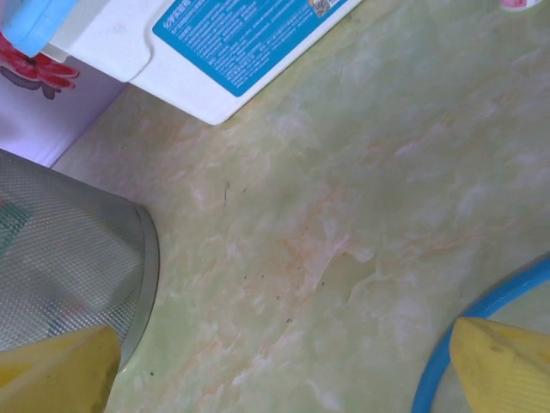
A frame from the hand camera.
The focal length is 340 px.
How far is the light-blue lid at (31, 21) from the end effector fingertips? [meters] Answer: 0.237 meters.
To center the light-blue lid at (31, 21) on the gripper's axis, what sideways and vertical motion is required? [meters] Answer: Left: 0.151 meters; up: 0.090 meters.
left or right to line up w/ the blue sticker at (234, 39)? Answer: Left.
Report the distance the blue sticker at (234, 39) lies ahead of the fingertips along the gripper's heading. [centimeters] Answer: 23.1 centimeters.
